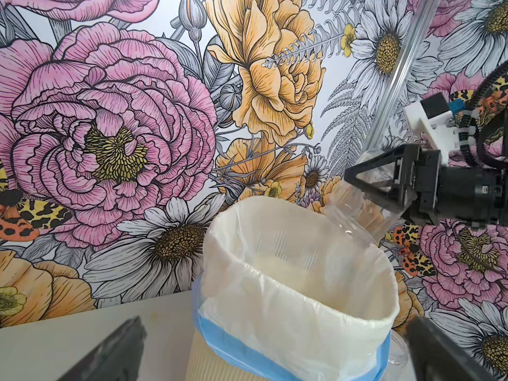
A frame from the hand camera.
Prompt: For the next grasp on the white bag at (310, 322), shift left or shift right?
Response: right

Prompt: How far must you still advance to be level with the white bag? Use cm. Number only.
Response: 11.5

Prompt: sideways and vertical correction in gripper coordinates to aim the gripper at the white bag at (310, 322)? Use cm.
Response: 3.0 right, 14.5 down

